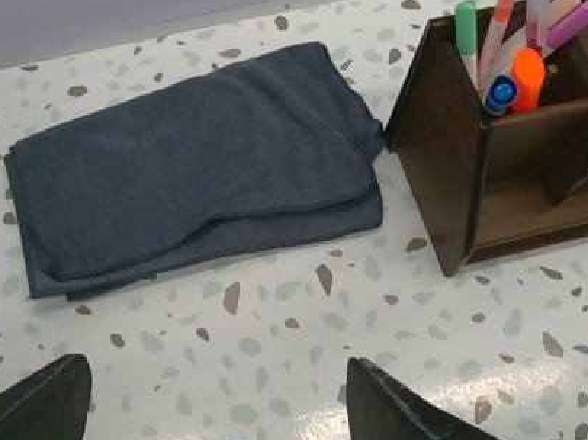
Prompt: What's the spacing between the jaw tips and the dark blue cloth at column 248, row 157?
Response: 34.8cm

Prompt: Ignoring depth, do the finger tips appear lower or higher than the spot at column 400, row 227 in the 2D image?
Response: lower

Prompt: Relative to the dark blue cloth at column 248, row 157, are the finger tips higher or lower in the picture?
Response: lower

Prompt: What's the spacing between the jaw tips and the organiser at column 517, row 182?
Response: 35.1cm

